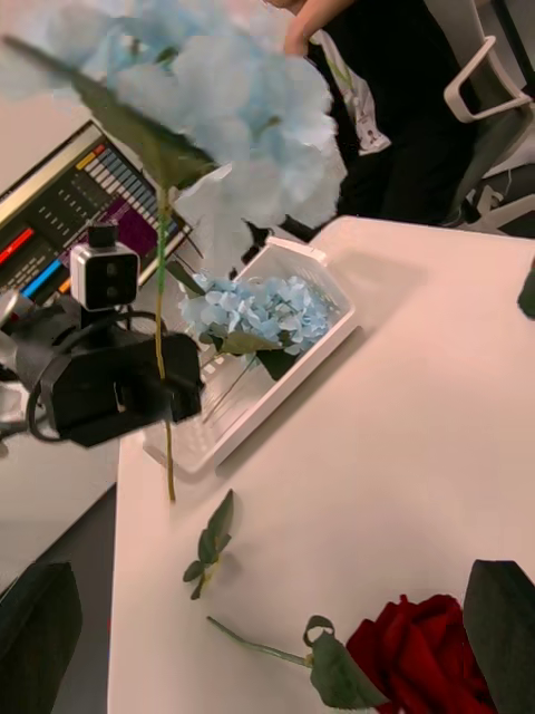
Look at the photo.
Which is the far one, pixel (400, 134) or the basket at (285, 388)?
pixel (400, 134)
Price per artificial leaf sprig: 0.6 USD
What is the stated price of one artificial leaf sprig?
The stated price is 0.6 USD per artificial leaf sprig.
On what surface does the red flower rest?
The red flower rests on a white table.
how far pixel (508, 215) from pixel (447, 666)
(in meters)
approximately 1.691 meters
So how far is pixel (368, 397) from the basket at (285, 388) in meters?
approximately 0.125 meters
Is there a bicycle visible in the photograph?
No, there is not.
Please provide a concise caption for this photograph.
A robotic gripper is seen near pale blue flowers, a white basket and a red rose at a table.
